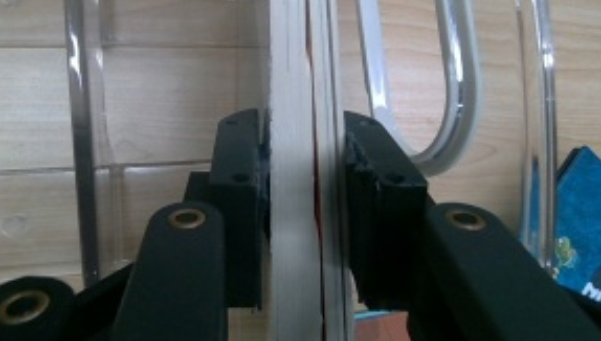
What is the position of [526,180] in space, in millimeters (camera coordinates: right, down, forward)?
(41, 2, 88)

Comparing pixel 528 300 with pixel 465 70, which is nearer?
pixel 528 300

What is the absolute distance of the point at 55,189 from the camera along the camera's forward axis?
0.611 ft

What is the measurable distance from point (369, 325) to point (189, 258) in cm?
16.6

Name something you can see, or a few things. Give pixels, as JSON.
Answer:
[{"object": "thin book", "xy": [300, 80]}, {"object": "clear acrylic rack", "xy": [84, 101]}]

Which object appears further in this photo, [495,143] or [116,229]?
[495,143]

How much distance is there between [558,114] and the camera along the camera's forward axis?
285 millimetres

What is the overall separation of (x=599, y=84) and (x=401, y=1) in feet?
0.465

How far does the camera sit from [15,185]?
0.593 ft

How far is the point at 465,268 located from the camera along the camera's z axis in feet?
0.211

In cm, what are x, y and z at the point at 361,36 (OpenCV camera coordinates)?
(1.8, -4.0, 13.4)

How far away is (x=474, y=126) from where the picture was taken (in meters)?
0.101

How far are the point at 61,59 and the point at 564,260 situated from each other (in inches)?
10.16

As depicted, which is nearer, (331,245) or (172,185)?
(331,245)

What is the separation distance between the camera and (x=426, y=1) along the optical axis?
258 mm

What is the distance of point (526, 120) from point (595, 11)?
27.1 cm

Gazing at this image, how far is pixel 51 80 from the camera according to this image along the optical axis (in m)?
0.188

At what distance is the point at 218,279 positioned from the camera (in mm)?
59
